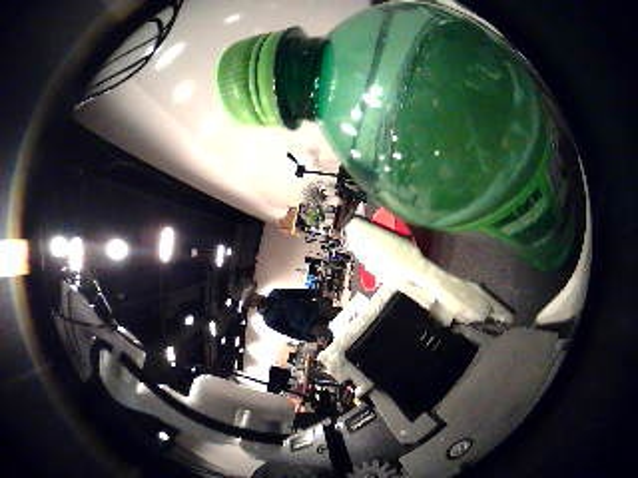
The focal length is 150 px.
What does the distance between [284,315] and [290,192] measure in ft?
5.172

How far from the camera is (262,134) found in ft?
3.051

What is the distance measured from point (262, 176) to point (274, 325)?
64.82 inches

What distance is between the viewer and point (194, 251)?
9.891 feet

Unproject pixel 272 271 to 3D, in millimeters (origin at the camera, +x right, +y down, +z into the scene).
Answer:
(-1879, 1488, 5976)

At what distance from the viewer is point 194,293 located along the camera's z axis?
315.7cm

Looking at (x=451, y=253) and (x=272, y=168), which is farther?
(x=272, y=168)

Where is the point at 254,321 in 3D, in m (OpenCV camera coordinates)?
(-2.705, 3.649, 5.612)

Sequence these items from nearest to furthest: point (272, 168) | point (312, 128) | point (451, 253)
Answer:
point (451, 253)
point (312, 128)
point (272, 168)

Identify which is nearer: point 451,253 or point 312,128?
point 451,253

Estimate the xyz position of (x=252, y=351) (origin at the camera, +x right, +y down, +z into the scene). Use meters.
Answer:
(-2.897, 5.104, 5.311)

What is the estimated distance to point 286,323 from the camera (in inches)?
52.83

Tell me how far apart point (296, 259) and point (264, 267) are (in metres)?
1.412

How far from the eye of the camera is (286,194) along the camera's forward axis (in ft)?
7.225

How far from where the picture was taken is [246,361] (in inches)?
204.74

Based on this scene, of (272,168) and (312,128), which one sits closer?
(312,128)

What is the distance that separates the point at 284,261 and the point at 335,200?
189.85 inches

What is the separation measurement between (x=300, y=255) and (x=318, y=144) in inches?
206.30

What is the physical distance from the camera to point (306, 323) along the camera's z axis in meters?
1.355

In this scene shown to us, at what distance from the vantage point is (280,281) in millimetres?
5894

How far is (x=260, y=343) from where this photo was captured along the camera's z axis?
5.367 meters

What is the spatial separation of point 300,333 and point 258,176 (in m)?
1.799

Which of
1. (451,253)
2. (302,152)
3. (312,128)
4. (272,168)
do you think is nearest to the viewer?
(451,253)
